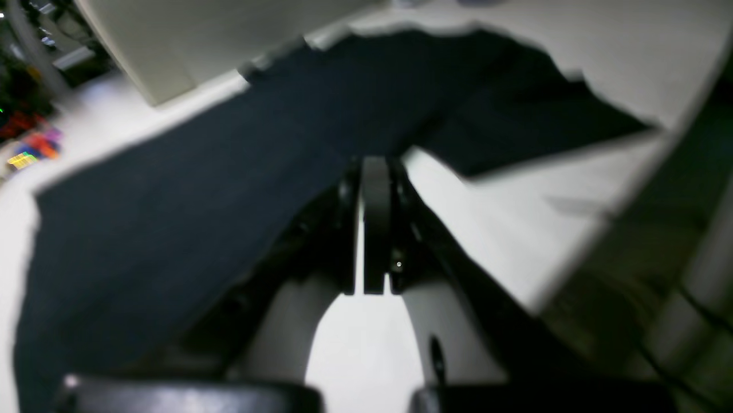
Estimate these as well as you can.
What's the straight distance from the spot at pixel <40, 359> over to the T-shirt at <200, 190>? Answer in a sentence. Taking depth into account, the spot at pixel <40, 359> and the T-shirt at <200, 190> are 22.1 cm apart.
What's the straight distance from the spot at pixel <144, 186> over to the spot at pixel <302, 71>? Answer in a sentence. Taking depth into account, the spot at pixel <144, 186> and the spot at pixel <302, 71> are 37.6 cm apart.
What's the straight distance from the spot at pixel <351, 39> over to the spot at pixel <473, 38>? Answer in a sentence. Taking depth into account, the spot at pixel <351, 39> and the spot at pixel <473, 38> are 30.2 cm apart.
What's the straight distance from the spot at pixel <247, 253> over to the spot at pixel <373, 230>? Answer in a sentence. Taking depth into account, the spot at pixel <247, 253> and the spot at pixel <373, 230> are 23.4 cm apart.
